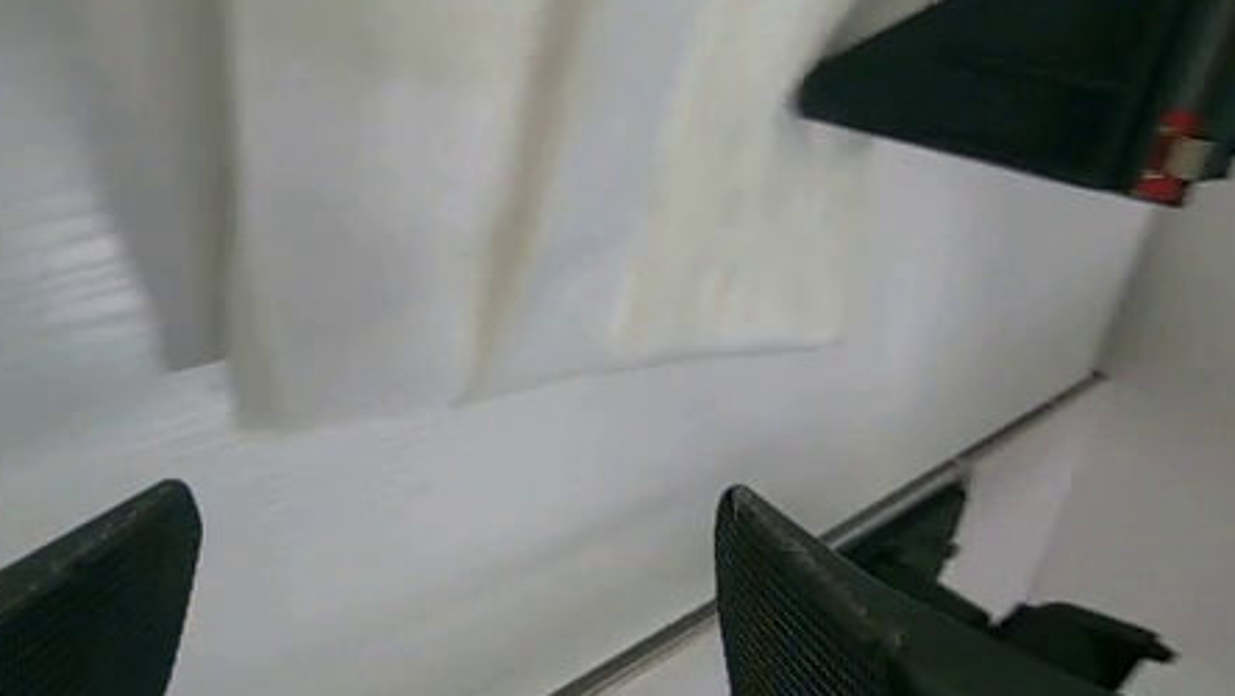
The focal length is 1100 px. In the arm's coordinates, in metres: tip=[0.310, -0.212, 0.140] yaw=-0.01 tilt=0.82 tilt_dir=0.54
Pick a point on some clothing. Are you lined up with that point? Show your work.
Clothing: pixel (521, 34)
Going straight down, the gripper lands at: (82, 251)
Error right in the image: about 0.090 m
Error up in the image: about 0.036 m
Image right, in the arm's axes = (cos(yaw), sin(yaw)) = (cos(-0.01), sin(-0.01)) = (1.000, -0.010)
Image up, in the arm's axes = (-sin(yaw), cos(yaw)) = (0.010, 1.000)
Move = error right * image right + error up * image up = 0.090 * (1.000, -0.010) + 0.036 * (0.010, 1.000) = (0.090, 0.035) m
Target = tip + move = (0.310, -0.212) + (0.090, 0.035) = (0.400, -0.177) m
Length of the move = sqrt(0.090^2 + 0.035^2) = 0.097 m
Lined up (within 0.02 m)? 0.097 >= 0.02, so no
